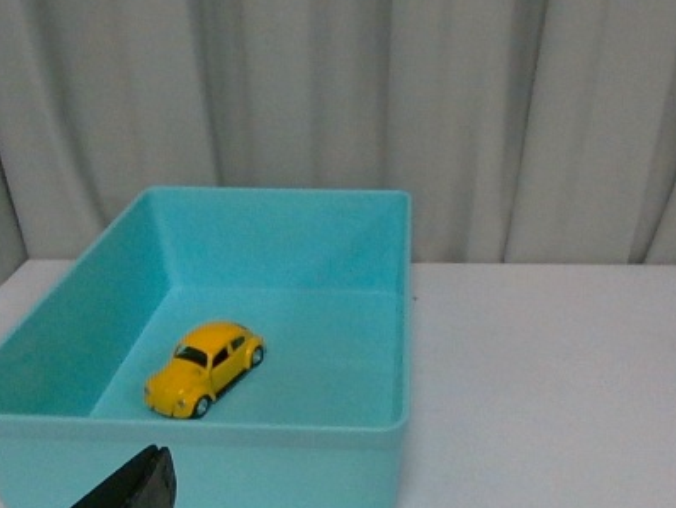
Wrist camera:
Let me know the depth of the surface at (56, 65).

0.611 m

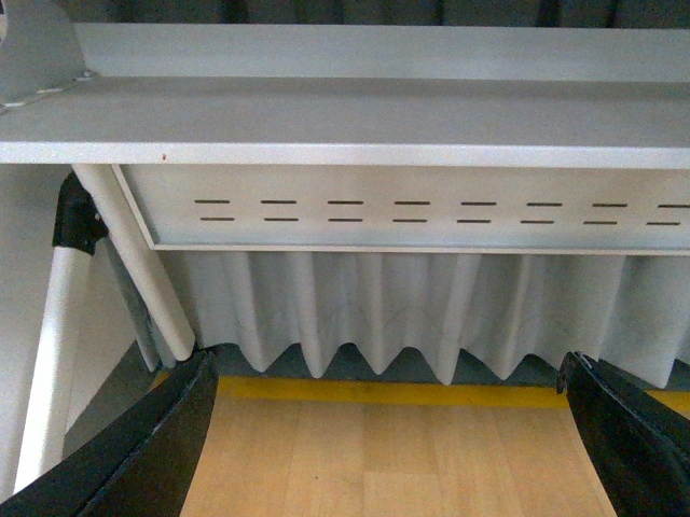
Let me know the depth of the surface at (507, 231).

0.590 m

